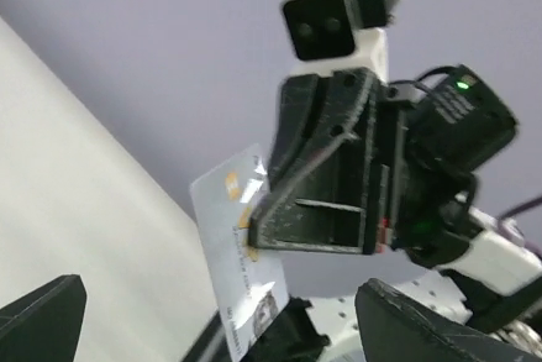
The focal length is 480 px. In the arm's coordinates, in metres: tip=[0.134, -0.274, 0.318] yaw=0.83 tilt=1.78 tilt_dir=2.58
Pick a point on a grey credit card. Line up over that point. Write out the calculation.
Grey credit card: at (247, 276)
Spot straight below the gripper: below the image
Error right in the image: about 0.033 m
Error up in the image: about 0.050 m
Image right, in the arm's axes = (cos(yaw), sin(yaw)) = (cos(0.83), sin(0.83)) = (0.675, 0.738)
Image up, in the arm's axes = (-sin(yaw), cos(yaw)) = (-0.738, 0.675)
Move = error right * image right + error up * image up = 0.033 * (0.675, 0.738) + 0.050 * (-0.738, 0.675) = (-0.015, 0.058) m
Target = tip + move = (0.134, -0.274) + (-0.015, 0.058) = (0.119, -0.216) m
Distance to move = sqrt((-0.015)^2 + 0.058^2) = 0.060 m
Lined up before the move (within 0.02 m)? 0.060 >= 0.02, so no
